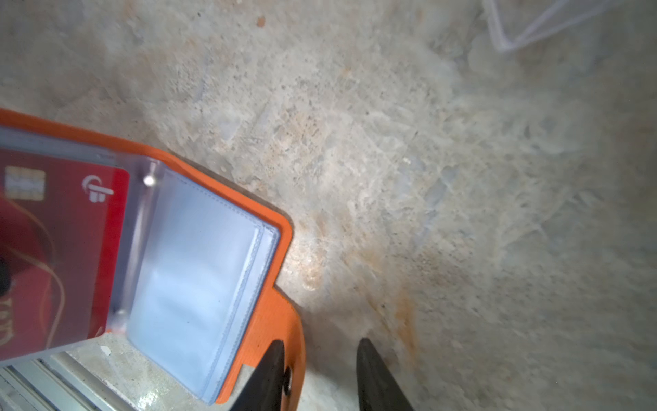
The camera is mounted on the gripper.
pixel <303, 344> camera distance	10.0 cm
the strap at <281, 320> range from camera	10.4 cm
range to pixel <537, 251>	7.6 cm
